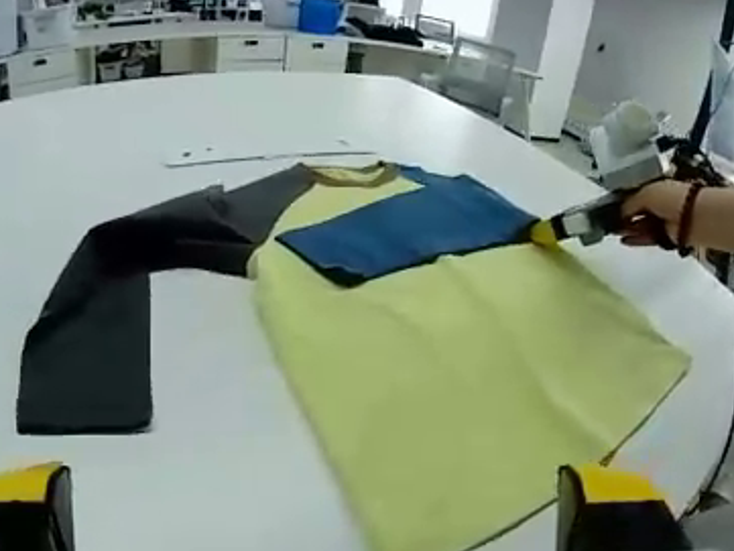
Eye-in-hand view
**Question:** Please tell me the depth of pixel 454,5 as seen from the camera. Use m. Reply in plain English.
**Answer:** Pixel 454,5 sits about 5.074 m away.

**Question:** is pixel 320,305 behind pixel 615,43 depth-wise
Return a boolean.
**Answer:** false

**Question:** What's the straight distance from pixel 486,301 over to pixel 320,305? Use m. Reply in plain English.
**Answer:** Estimated: 0.143 m.

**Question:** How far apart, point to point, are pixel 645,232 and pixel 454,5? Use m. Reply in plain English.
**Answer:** Around 6.077 m, point to point.

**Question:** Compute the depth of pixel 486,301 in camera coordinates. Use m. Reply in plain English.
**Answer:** 0.355 m or so.

